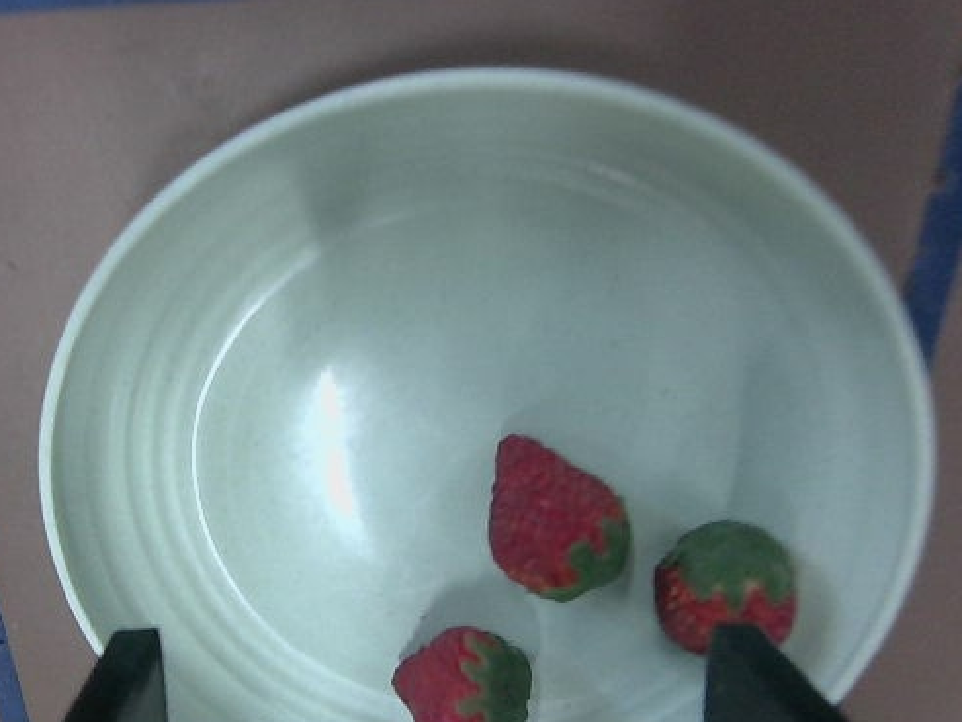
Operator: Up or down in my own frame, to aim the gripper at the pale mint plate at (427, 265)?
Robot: up
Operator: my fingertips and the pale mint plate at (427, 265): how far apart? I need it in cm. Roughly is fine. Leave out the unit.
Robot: 8
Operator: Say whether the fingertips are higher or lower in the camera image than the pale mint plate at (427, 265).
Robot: lower
